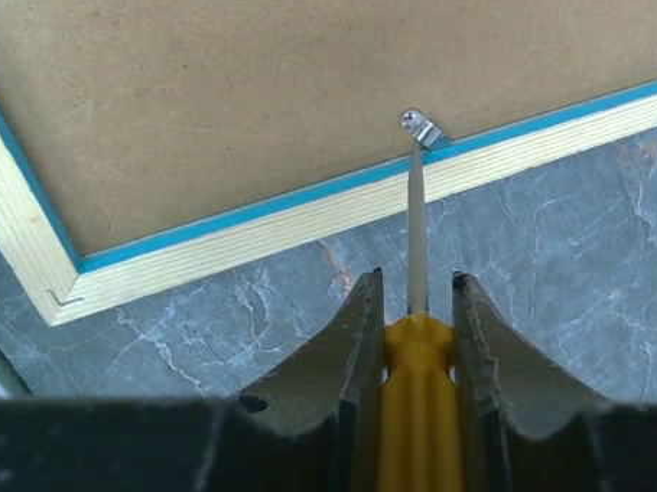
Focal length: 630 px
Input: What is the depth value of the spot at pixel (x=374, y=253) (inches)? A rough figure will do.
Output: Around 10 inches.
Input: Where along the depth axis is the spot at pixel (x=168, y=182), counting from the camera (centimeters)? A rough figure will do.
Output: Looks like 20 centimeters.
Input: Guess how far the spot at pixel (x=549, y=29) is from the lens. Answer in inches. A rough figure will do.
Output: I'd say 8 inches.
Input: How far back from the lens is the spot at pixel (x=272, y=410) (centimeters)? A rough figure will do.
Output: That's 7 centimeters.
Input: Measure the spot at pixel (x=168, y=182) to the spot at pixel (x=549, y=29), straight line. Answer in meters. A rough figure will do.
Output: ~0.14 meters
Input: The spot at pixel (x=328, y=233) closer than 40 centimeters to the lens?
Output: yes
